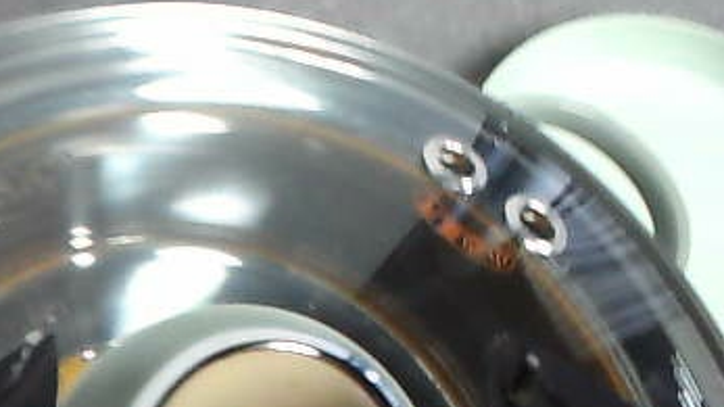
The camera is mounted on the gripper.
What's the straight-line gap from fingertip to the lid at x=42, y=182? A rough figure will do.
5 inches
